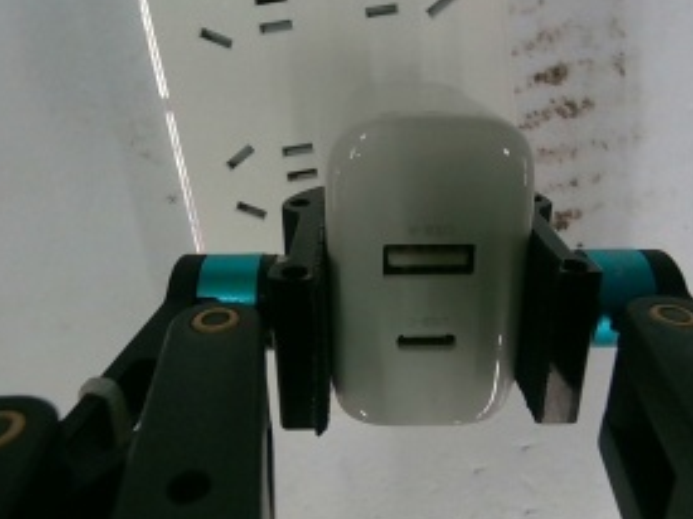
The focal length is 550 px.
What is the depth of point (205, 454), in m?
0.05
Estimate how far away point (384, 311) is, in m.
0.09
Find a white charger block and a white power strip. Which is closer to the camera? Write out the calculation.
White charger block: pixel (429, 296), depth ≈ 9.0 cm
White power strip: pixel (328, 69), depth ≈ 13.2 cm
Comparison: 9.0 < 13.2
Answer: white charger block
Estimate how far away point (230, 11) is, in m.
0.13
